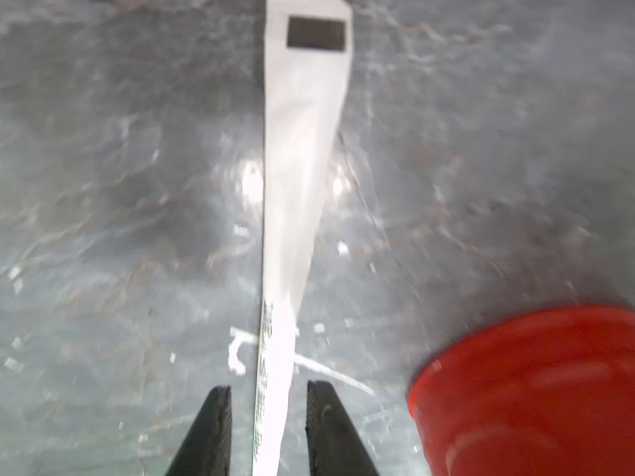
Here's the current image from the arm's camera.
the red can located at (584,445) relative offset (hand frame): Right by 8.1 cm, then down by 0.8 cm, then back by 0.4 cm.
